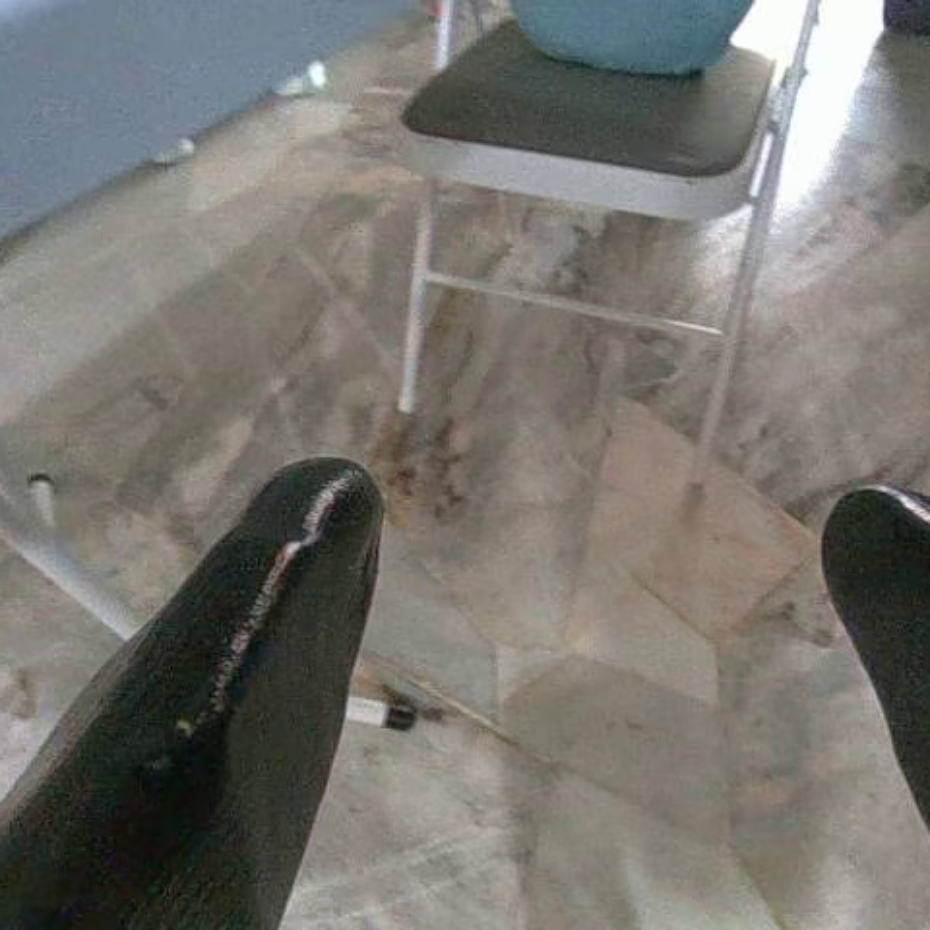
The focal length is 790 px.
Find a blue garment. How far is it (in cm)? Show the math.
Position in the image: (669, 43)
Endpoints: (527, 36), (729, 36)
Apparent size = 729 − 527 = 202 px
Actual size ≈ 21.8 cm
Distance = focal length × actual size ÷ apparent size = 790 × 21.8 ÷ 202 = 85.3 cm
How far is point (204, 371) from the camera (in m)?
1.091
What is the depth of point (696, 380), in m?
1.076
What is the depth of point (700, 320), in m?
1.153
